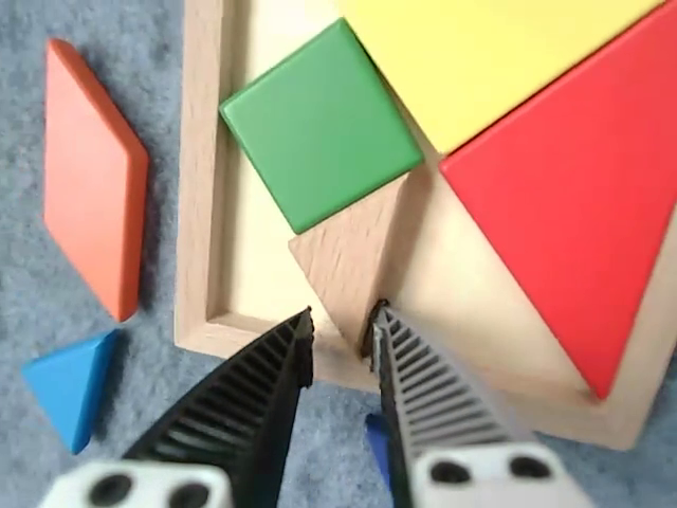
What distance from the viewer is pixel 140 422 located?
15.8cm

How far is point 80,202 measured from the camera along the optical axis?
12.8cm

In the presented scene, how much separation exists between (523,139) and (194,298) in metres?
0.091

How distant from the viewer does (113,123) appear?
4.82 inches

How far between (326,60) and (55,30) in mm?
78

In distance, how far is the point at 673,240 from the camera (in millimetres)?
100

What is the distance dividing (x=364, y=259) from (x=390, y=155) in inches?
0.99

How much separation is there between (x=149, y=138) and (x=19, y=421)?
11.7 centimetres

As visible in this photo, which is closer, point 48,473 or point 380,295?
point 380,295

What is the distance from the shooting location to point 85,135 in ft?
0.401

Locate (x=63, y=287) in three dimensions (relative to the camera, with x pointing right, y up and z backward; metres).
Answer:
(-0.085, -0.010, -0.149)

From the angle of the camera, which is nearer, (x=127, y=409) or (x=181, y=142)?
(x=181, y=142)

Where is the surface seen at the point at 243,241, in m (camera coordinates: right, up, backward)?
(-0.025, 0.003, -0.129)

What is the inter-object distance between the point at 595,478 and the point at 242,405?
10.0cm

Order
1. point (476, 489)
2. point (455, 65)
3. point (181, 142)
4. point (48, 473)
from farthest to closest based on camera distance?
point (48, 473)
point (181, 142)
point (455, 65)
point (476, 489)

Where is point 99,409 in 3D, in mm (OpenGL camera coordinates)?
(-79, -51, -160)

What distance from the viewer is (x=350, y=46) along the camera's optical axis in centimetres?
10.1

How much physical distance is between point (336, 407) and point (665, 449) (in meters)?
0.087

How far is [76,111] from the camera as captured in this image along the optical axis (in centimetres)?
12.1

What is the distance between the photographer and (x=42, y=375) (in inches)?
5.84

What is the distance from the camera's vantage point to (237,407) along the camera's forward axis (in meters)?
0.092

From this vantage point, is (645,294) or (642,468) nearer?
(645,294)

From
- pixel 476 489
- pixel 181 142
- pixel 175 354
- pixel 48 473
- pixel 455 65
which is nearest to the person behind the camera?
pixel 476 489
